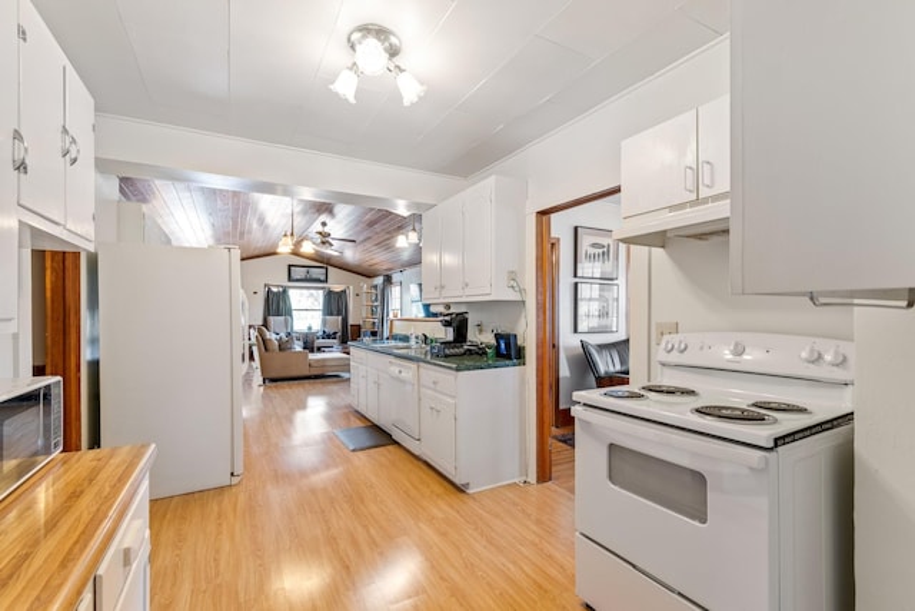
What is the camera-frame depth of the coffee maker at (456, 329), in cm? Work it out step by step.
Opposite edges: (455, 312), (455, 343)
True span across the line of sight ≈ 27.3 cm
Apparent span = 343 − 312 = 31 px
Focal length ≈ 420 px
Depth = focal length × true span ÷ apparent span = 420 × 27.3 ÷ 31 = 369.9 cm
